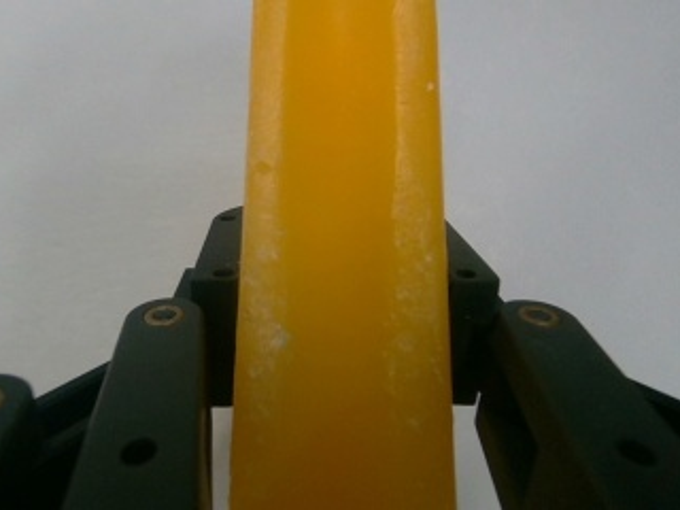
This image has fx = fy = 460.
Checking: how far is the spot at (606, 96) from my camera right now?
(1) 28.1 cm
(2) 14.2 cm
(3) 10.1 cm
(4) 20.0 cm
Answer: 4
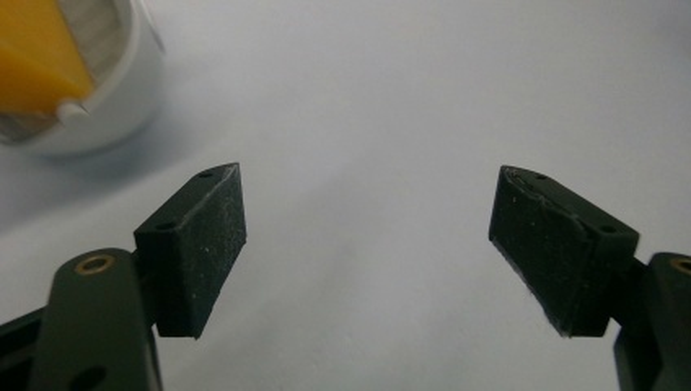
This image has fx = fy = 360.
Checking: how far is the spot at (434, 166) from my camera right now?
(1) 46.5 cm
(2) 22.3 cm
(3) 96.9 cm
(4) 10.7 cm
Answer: 2
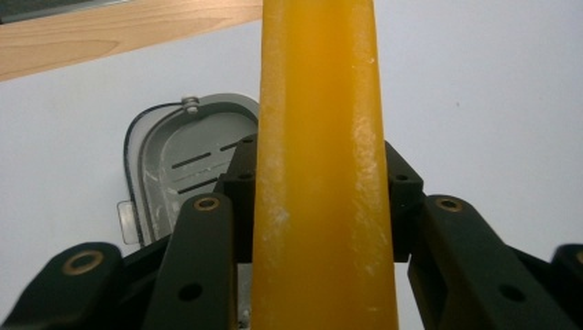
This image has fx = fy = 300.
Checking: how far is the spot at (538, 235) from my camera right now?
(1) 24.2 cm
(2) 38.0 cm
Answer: 1
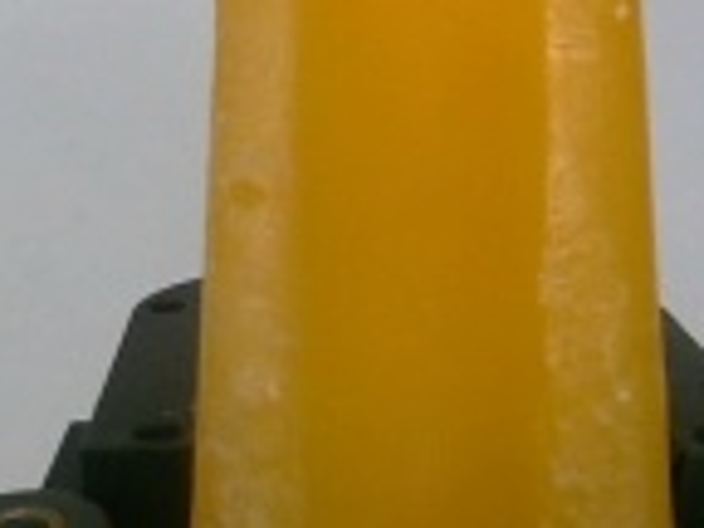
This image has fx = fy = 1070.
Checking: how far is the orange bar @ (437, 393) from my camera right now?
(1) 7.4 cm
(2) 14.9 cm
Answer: 1
